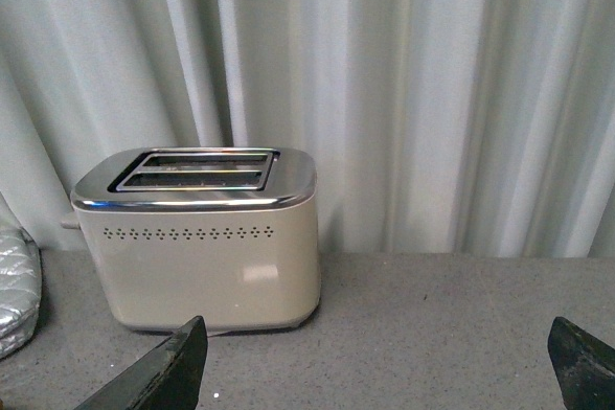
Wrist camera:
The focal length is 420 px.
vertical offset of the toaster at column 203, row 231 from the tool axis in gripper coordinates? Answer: 13.2cm down
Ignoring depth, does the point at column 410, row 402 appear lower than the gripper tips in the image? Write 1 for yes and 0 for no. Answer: 1
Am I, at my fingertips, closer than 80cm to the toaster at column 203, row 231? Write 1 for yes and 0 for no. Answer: 1
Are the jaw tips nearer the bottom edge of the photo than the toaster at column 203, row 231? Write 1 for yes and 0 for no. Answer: 1
